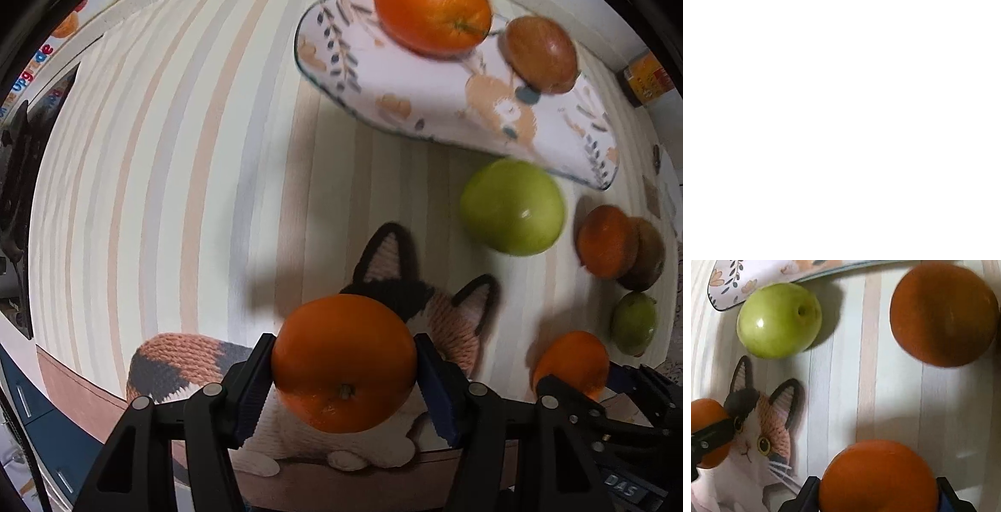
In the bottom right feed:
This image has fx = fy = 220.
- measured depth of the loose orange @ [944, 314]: 79 mm
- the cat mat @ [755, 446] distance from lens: 175 mm
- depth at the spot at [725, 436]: 148 mm
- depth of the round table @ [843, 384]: 147 mm
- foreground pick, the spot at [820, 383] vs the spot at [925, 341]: the spot at [925, 341]
